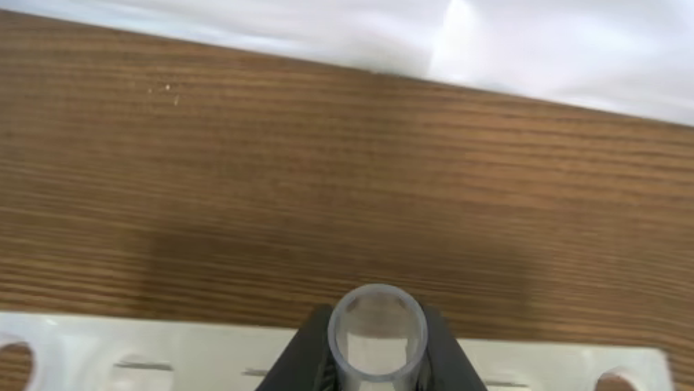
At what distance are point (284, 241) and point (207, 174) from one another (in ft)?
0.185

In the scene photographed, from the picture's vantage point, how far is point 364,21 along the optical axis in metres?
0.250

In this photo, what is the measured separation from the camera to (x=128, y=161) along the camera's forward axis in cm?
24.1

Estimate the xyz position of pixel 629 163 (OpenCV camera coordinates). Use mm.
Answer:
(168, -19, 256)

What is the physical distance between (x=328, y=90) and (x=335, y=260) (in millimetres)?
106

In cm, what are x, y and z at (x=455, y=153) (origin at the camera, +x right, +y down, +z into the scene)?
(6.1, -2.4, 25.2)

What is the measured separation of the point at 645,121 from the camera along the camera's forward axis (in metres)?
0.271

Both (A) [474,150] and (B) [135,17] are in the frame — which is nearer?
(A) [474,150]

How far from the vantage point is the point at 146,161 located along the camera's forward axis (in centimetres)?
24.2

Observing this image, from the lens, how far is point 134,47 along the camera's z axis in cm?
27.7

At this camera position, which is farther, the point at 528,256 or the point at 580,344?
the point at 528,256

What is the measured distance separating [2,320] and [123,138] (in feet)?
0.328

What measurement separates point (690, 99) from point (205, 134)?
28.4cm

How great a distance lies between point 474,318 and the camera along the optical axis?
0.688 feet

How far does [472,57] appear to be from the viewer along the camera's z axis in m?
0.260

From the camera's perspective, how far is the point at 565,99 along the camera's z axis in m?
0.273

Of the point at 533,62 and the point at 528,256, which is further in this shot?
the point at 533,62

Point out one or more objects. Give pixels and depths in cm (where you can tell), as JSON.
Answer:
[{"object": "clear test tube", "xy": [377, 332]}, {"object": "white rack", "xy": [145, 382], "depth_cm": 19.2}]
